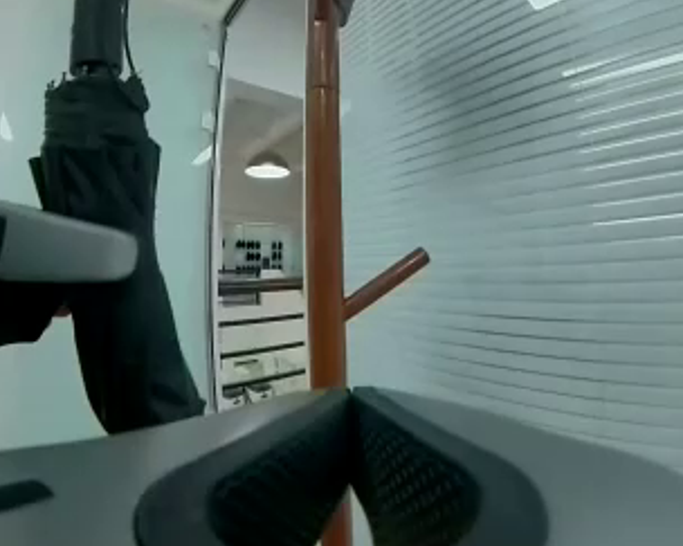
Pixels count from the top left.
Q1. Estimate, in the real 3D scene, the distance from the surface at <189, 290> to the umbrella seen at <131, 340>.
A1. Around 148.7 cm

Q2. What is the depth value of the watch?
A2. Not visible

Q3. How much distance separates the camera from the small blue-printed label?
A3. No small blue-printed label visible

